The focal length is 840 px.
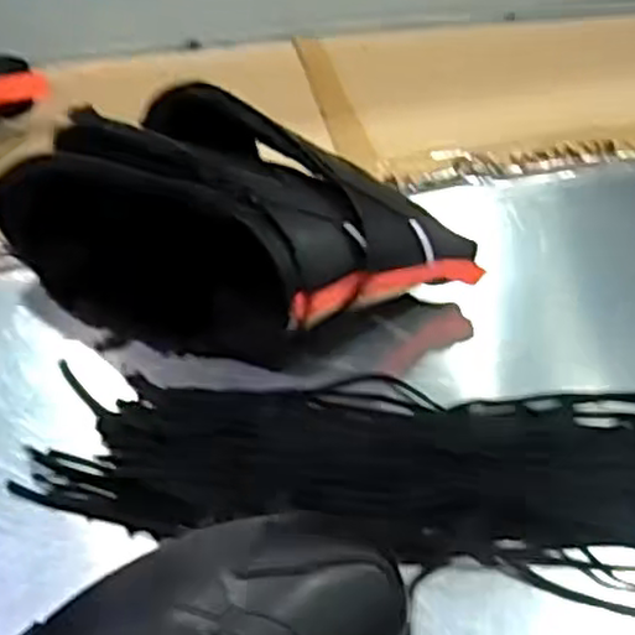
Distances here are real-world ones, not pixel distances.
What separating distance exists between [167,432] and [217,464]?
39 mm

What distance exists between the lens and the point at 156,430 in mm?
506

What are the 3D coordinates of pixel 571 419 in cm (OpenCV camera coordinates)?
(15.8, 6.3, 51.8)

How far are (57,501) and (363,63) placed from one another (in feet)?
1.56

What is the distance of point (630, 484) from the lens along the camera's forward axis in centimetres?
47.6

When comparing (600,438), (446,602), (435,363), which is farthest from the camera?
(435,363)

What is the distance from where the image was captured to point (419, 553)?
0.47 meters

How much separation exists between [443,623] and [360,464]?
0.318ft

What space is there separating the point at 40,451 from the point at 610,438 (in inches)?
13.28

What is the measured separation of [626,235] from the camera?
0.65 metres

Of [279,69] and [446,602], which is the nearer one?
[446,602]

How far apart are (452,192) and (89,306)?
0.933 ft

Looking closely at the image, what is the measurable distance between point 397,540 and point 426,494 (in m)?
0.03

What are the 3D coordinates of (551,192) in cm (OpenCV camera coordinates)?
(18.3, -9.8, 64.9)

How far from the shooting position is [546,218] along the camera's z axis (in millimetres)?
646

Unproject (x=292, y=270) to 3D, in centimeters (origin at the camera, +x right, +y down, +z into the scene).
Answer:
(-1.4, -2.7, 48.4)

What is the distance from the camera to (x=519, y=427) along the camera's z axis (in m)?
0.50

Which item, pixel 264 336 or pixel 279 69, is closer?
pixel 264 336

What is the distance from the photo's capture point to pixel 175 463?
1.606 ft

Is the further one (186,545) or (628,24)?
(628,24)

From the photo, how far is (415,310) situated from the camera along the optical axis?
582 millimetres

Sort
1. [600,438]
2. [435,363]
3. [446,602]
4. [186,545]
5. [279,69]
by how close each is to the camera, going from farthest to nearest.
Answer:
[279,69] > [435,363] > [600,438] > [446,602] > [186,545]

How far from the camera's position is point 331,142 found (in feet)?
2.24
